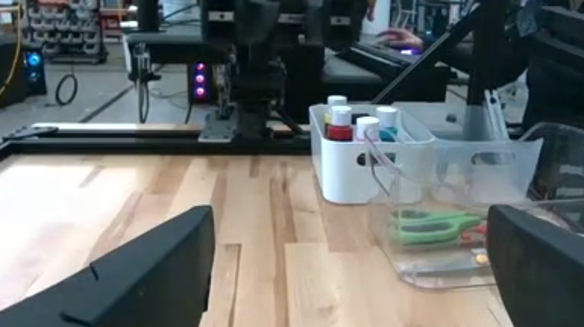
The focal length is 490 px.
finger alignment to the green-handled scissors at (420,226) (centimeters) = 10.8 to the right, 21.4 down
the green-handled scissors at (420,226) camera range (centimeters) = 52.6
